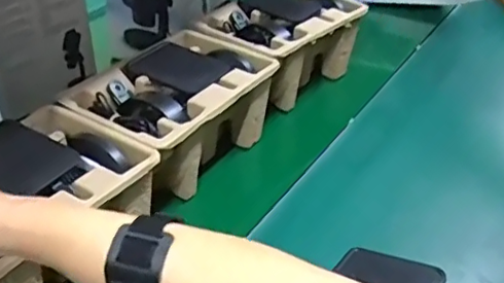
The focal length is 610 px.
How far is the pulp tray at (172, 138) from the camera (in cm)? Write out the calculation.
Edges: (63, 91), (189, 199)
Real span ≈ 19.4 cm
Span in the image = sqrt((189 - 63)^2 + (199 - 91)^2) = 166 px
Distance = focal length * real span / span in the image = 610 * 19.4 / 166 = 71.3 cm
